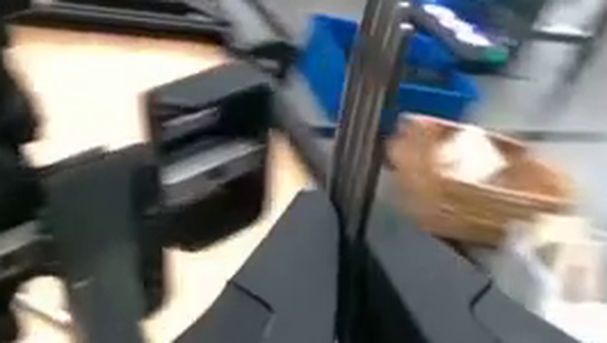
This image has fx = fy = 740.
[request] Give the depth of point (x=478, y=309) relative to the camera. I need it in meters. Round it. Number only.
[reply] 0.07
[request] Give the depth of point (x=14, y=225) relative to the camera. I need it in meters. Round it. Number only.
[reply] 0.19
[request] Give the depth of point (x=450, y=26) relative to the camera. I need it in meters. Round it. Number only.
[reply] 3.37
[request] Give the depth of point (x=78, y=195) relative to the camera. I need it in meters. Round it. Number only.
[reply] 0.18
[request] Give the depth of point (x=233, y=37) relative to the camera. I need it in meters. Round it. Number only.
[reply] 0.81
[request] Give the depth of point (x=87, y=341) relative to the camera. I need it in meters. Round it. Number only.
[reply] 0.17
